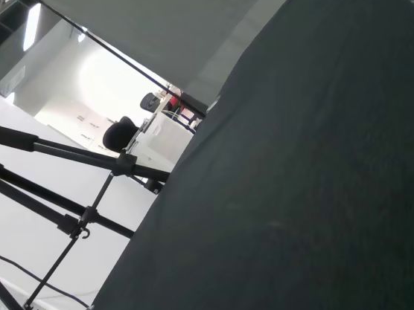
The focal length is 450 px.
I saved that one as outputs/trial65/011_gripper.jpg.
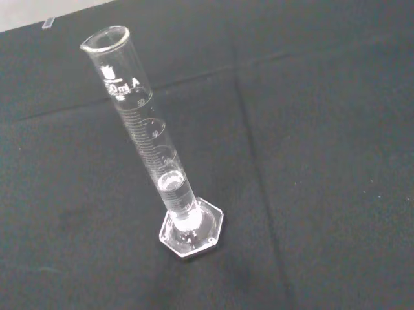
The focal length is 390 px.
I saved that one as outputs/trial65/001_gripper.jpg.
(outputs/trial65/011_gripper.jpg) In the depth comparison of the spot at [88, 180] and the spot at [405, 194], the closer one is the spot at [405, 194].
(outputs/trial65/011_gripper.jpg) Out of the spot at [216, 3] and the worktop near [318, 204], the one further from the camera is the spot at [216, 3].
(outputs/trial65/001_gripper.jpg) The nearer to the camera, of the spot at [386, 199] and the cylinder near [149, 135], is the cylinder near [149, 135].
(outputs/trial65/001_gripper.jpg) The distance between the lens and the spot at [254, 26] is 24.0 in.
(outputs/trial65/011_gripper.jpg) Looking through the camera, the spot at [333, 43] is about 14.3 in away.
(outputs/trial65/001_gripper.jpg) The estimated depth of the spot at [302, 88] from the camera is 18.8 in.
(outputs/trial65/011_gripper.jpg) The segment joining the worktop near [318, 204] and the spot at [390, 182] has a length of 1.8 in.
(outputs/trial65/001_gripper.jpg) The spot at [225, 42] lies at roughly 23.4 in from the camera.
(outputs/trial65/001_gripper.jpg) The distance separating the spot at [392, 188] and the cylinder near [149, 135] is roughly 8.8 in.
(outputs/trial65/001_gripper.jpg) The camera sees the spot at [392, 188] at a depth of 13.9 in.
